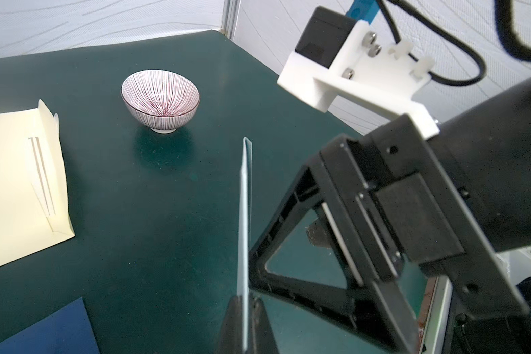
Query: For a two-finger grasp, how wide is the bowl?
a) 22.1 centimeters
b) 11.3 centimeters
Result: b) 11.3 centimeters
